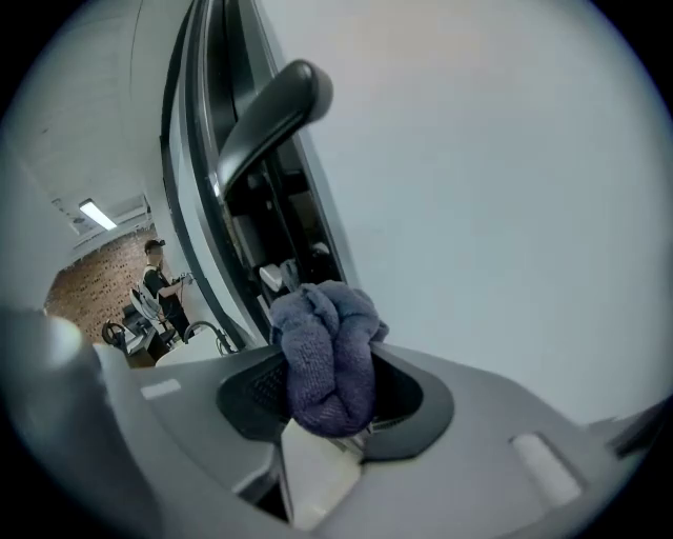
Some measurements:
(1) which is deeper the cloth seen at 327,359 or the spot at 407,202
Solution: The spot at 407,202, it's more distant.
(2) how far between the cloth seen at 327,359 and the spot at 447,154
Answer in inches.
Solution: Around 5.2in, point to point.
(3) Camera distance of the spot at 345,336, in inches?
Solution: I'd estimate 3.2in.
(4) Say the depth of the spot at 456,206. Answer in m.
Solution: Its depth is about 0.081m.
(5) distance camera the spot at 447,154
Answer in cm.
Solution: The camera is 7.0cm from the spot at 447,154.
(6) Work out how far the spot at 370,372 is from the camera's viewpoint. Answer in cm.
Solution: Roughly 7.4cm.
